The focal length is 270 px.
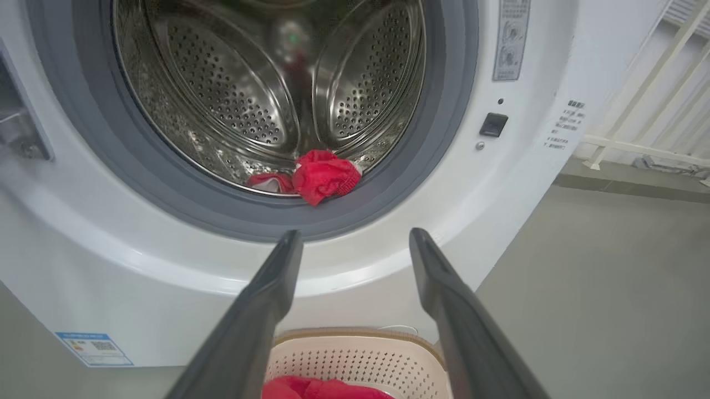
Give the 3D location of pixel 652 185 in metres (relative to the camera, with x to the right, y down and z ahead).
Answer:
(1.659, -0.170, 1.430)

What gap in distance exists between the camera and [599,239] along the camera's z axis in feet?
3.479

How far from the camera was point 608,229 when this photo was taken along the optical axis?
3.731 ft

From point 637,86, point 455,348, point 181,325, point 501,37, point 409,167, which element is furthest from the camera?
point 637,86

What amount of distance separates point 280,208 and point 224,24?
39.0 centimetres

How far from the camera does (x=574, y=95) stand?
236 mm

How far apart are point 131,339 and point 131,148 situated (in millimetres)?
297

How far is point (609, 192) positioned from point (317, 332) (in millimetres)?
1824

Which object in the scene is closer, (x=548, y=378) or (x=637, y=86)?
(x=548, y=378)

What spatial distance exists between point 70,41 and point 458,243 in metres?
0.401

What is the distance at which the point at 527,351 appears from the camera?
0.604 meters

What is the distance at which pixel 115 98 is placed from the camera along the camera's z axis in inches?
9.01

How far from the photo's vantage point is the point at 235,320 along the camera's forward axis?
6.9 centimetres

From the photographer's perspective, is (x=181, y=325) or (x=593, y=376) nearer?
(x=181, y=325)

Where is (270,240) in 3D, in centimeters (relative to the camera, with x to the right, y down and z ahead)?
(-10.0, 3.1, 31.7)

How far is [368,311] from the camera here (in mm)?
407

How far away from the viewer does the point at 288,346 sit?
40.4 cm

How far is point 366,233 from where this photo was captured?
13.13 inches

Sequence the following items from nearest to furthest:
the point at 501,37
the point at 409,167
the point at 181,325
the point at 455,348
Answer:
the point at 455,348
the point at 501,37
the point at 409,167
the point at 181,325

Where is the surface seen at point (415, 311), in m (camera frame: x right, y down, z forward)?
(0.094, 0.154, 0.432)

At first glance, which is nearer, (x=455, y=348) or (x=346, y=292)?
(x=455, y=348)

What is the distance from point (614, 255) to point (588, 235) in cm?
10.9

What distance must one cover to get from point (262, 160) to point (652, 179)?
6.985 feet
